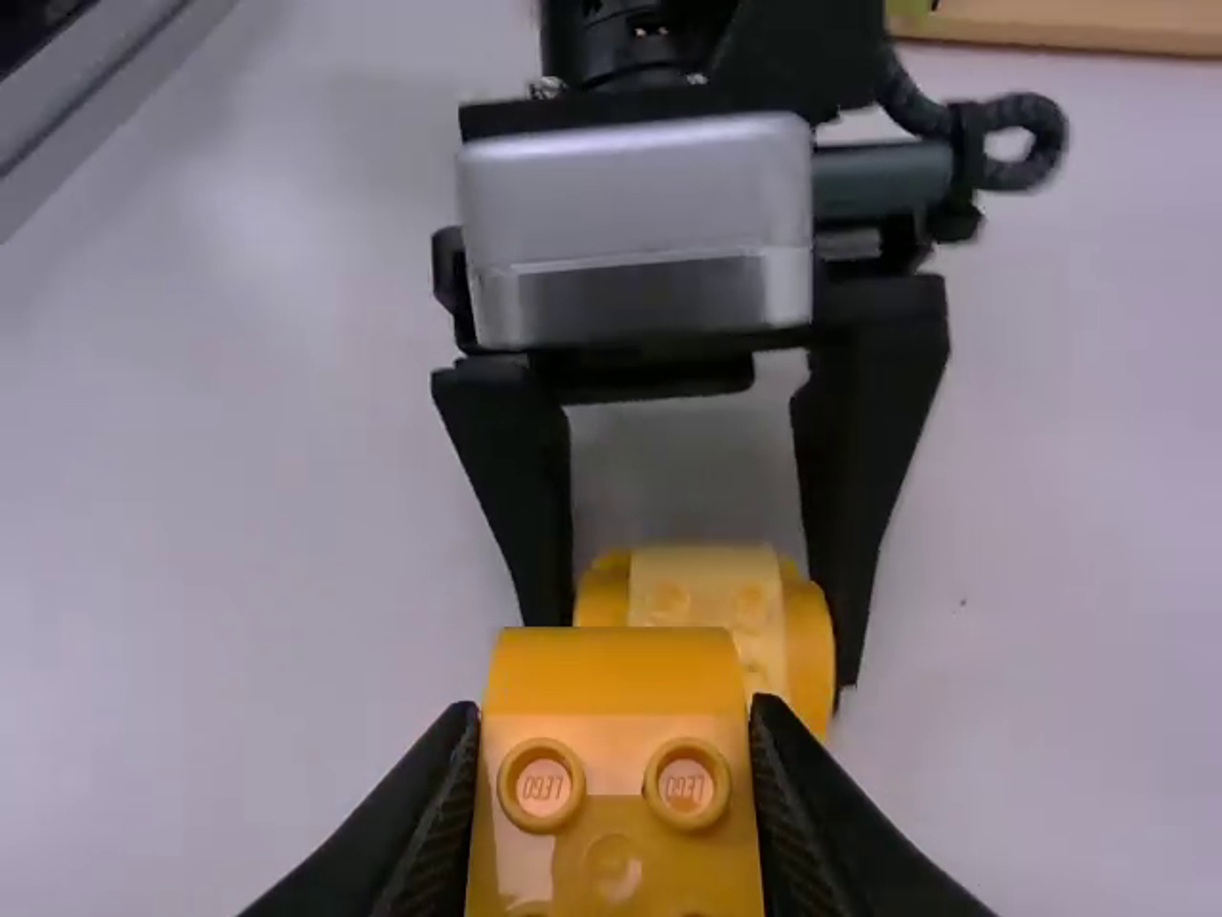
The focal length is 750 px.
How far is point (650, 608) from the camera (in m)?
0.15
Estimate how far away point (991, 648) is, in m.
0.19
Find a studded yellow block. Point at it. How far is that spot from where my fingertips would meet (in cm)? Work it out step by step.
Where the fingertips would meet: at (618, 742), depth ≈ 9.5 cm
Studded yellow block: at (613, 793), depth ≈ 8.4 cm
Ahead = object depth - fingertip depth = 8.4 - 9.5 = -1.1 cm
Right of the fingertips ≈ -0.1 cm
Down from the fingertips ≈ 0.2 cm
Total distance = √(ahead² + right² + down²) = √((-1.1)² + (-0.1)² + 0.2²) = 1.1 cm
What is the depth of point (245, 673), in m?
0.19
